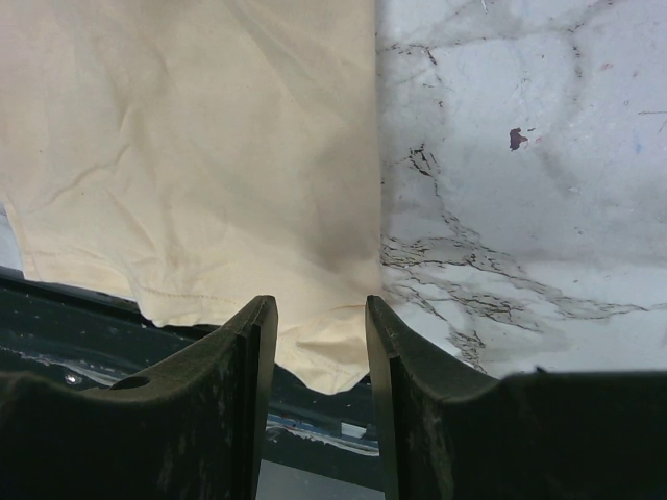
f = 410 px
Is the separation between the spot at <564, 417> and the camera under 20 mm? Return a boolean. false
Need the closer of the spot at <538, 63> and the spot at <200, 217> to the camera. the spot at <538, 63>
how much deeper in the frame is the spot at <58, 238> than the spot at <590, 169> 73 mm
Report the depth value at the spot at <148, 67>. 148 mm
Give me the depth of the spot at <600, 210>. 148 mm
